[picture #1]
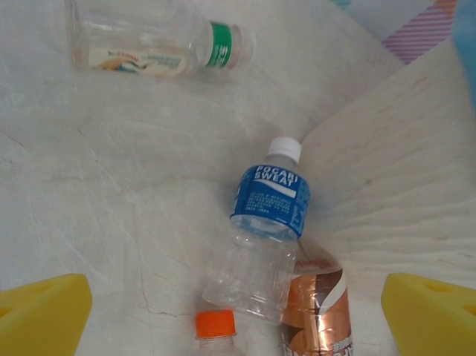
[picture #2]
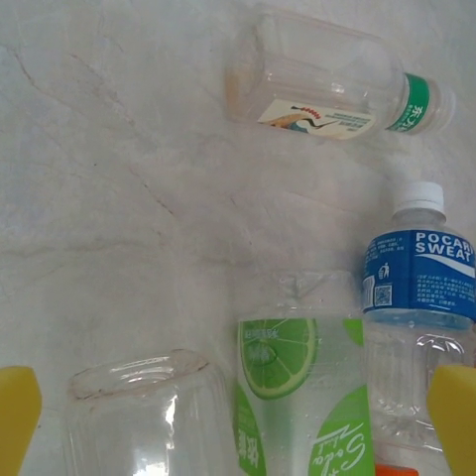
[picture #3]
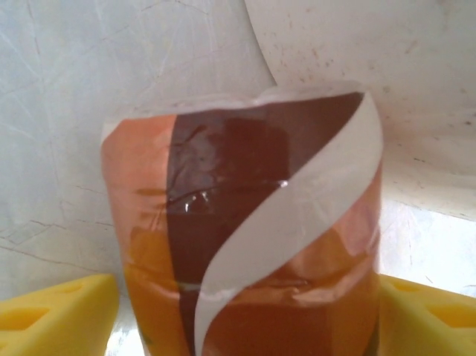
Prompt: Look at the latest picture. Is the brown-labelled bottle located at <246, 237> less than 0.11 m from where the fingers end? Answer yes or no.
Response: yes

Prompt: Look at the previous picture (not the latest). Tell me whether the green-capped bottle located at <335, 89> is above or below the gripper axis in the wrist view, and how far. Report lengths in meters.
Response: 0.051 m up

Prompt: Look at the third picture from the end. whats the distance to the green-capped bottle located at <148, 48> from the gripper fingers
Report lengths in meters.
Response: 0.207 m

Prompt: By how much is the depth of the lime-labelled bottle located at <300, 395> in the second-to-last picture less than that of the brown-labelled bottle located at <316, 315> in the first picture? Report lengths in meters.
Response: 0.058 m

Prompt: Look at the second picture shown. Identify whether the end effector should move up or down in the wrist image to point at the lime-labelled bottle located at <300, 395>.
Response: down

